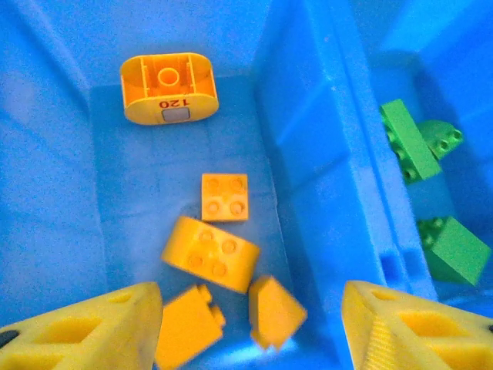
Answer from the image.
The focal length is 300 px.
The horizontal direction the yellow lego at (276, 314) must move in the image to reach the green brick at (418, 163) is right.
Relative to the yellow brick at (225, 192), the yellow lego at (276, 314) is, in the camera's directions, 3.2 cm to the right, 7.2 cm down and 2.5 cm back.
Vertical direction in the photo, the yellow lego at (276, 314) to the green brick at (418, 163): up.
